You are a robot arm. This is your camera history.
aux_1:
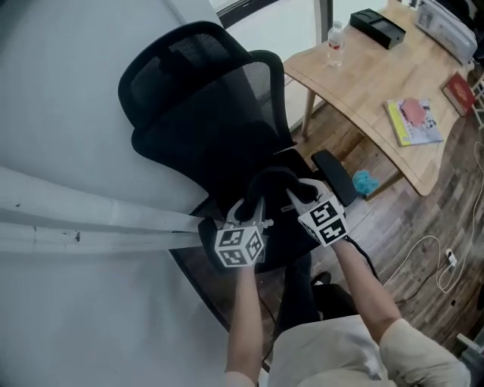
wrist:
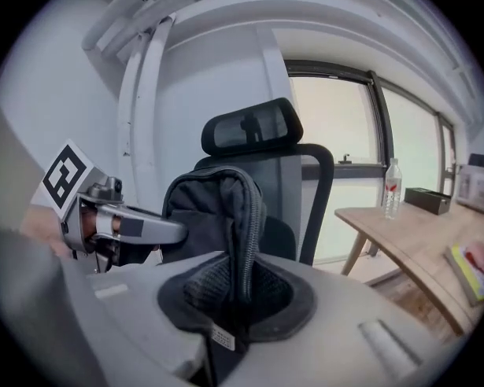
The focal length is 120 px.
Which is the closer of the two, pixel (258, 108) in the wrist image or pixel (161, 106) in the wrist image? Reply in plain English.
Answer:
pixel (258, 108) in the wrist image
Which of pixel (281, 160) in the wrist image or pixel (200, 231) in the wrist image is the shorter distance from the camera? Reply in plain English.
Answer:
Looks like pixel (200, 231) in the wrist image.
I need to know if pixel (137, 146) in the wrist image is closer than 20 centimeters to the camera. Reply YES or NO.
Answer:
NO
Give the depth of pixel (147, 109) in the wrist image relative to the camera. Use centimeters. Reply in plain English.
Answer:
I'd say 35.3 centimeters.
